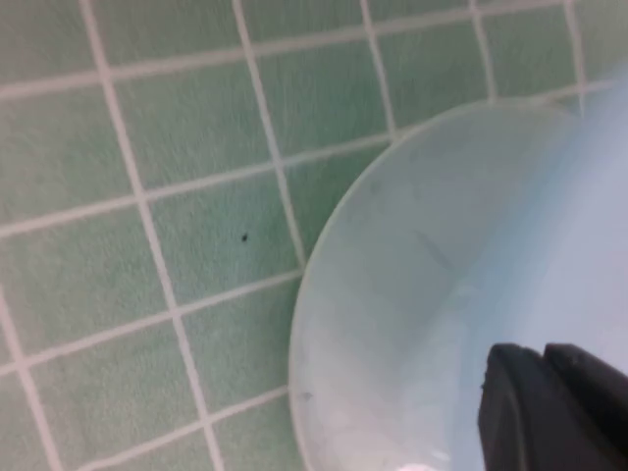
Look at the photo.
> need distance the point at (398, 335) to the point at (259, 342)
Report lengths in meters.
0.050m
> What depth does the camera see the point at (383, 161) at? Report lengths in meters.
0.194m
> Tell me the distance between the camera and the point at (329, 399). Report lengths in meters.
0.196m
